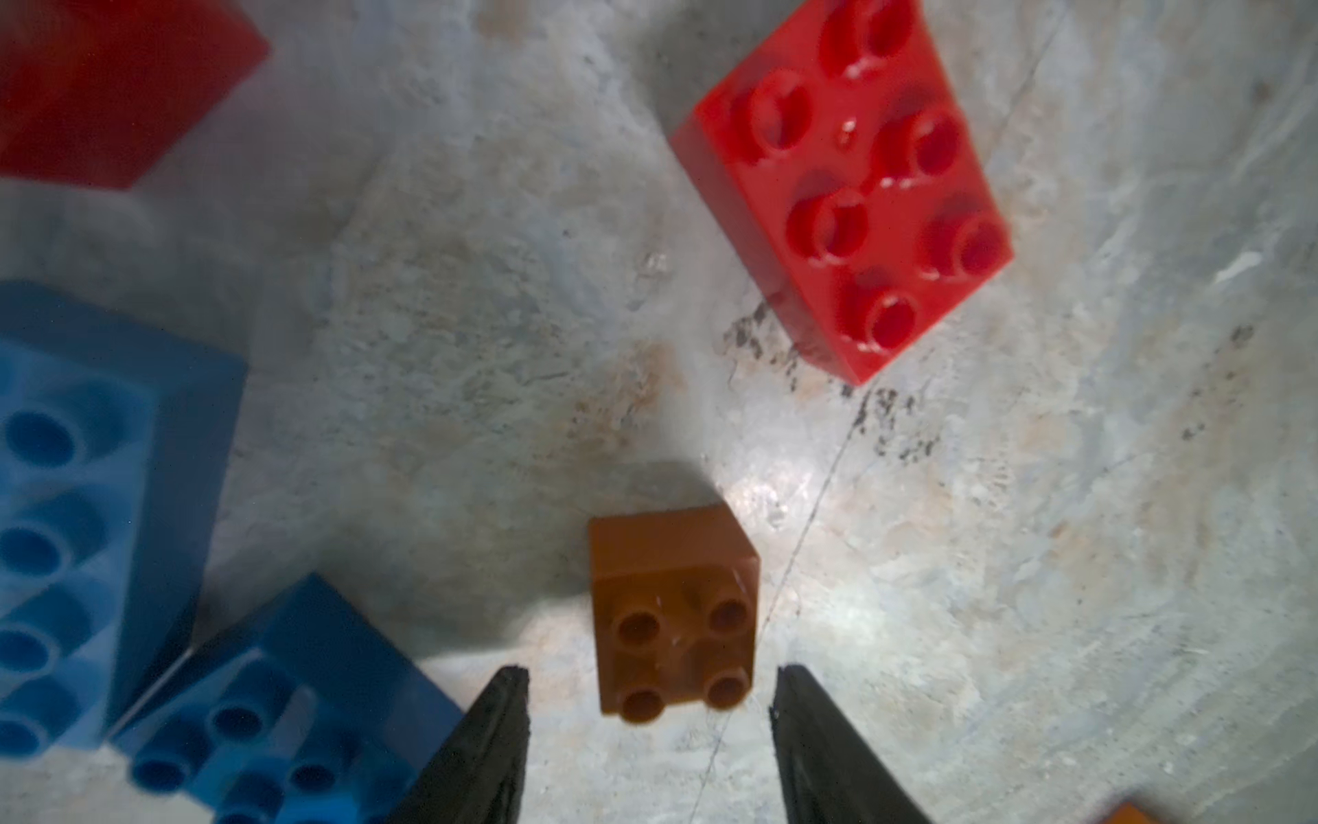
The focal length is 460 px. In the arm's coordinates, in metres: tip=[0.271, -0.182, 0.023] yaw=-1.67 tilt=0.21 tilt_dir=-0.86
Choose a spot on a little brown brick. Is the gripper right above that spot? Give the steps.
Little brown brick: at (674, 612)
Going straight down, the gripper lands at: (650, 681)
Error right in the image: about 0.003 m
Error up in the image: about 0.018 m
Image right, in the arm's axes = (cos(yaw), sin(yaw)) = (cos(-1.67), sin(-1.67)) = (-0.099, -0.995)
Image up, in the arm's axes = (-sin(yaw), cos(yaw)) = (0.995, -0.099)
Move = error right * image right + error up * image up = 0.003 * (-0.099, -0.995) + 0.018 * (0.995, -0.099) = (0.018, -0.005) m
New position = tip + move = (0.271, -0.182) + (0.018, -0.005) = (0.289, -0.187) m
Length of the move = sqrt(0.018^2 + (-0.005)^2) = 0.019 m
Lined up (within 0.02 m)? 0.019 < 0.02, so yes
